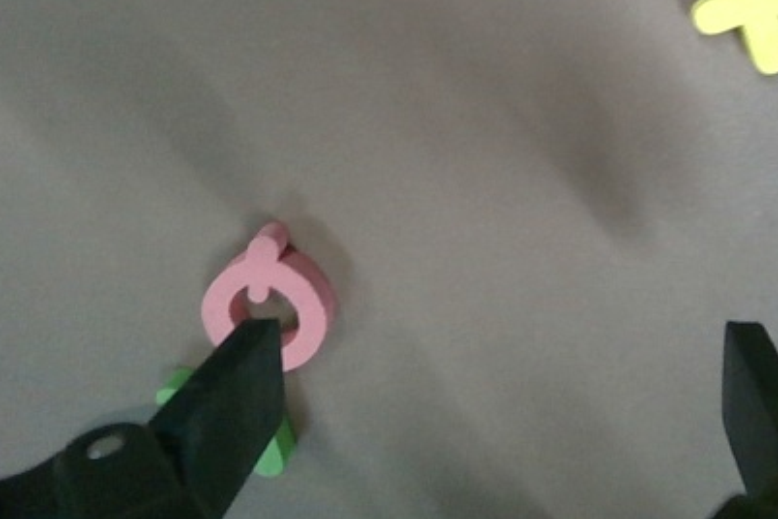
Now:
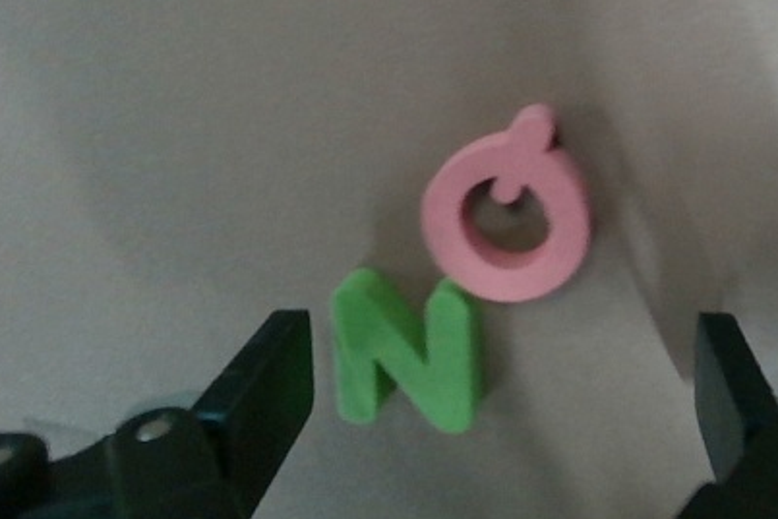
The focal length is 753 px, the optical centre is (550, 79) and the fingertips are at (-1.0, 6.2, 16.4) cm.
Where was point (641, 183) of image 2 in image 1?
[361, 269]
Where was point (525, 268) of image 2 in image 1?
[288, 345]
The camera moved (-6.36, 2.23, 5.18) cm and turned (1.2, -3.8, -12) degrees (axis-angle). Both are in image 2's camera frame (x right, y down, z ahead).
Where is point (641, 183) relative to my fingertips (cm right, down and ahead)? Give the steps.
In image 1: (361, 269)
Lens distortion: small
Without the rotation = (361, 269) rotated by (-1.2, 3.8, 12) degrees = (376, 245)
Parallax in x = 376 - 641 = -265 px
Pixels from centre = 376 - 550 = -174 px
Depth = (focal length * move right - pixels from centre * move ahead) / parallax = (753 * (-6.36) - (-174) * 5.18) / (-265) = (-4789.08 - (-901.32)) / (-265) = -3887.76 / (-265) = 14.7 cm
Right of the camera = (x - centre x) * depth / focal length = (641 - 550) * 14.7 / 753 = 1.8 cm
Down from the camera = (y - centre y) * depth / focal length = (183 - 79) * 14.7 / 753 = 2.0 cm
From the fingertips = (right, down, depth) - fingertips = (1.8, 2.0, 14.7) - (-1.0, 6.2, 16.4) = (2.8, -4.2, -1.7) cm
Would the fingertips close on that exact spot? no
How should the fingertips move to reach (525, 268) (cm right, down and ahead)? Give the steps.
In image 1: (288, 345)
Lens distortion: small
Without the rotation = (288, 345) rotated by (-1.2, 3.8, 12) degrees = (291, 302)
Parallax in x = 291 - 525 = -234 px
Pixels from centre = 291 - 550 = -259 px
Depth = (focal length * move right - pixels from centre * move ahead) / parallax = (753 * (-6.36) - (-259) * 5.18) / (-234) = (-4789.08 - (-1341.62)) / (-234) = -3447.46 / (-234) = 14.7 cm
Right of the camera = (x - centre x) * depth / focal length = (525 - 550) * 14.7 / 753 = -0.5 cm
Down from the camera = (y - centre y) * depth / focal length = (268 - 79) * 14.7 / 753 = 3.7 cm
From the fingertips = (right, down, depth) - fingertips = (-0.5, 3.7, 14.7) - (-1.0, 6.2, 16.4) = (0.5, -2.5, -1.7) cm
Would the fingertips close on that exact spot? no
